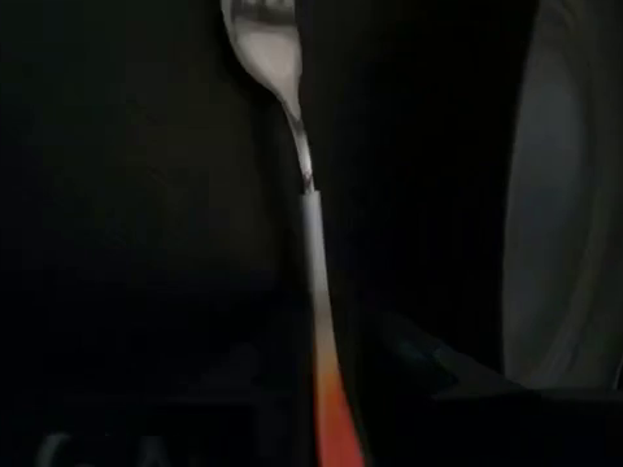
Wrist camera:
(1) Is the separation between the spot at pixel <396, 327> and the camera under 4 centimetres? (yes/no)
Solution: No
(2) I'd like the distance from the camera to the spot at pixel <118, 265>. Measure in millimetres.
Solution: 80 millimetres
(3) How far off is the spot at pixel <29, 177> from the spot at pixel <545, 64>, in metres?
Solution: 0.222 metres
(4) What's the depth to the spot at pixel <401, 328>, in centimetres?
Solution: 8.1 centimetres
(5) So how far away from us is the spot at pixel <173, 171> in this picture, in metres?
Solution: 0.083 metres
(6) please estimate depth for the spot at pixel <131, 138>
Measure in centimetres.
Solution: 7.8 centimetres
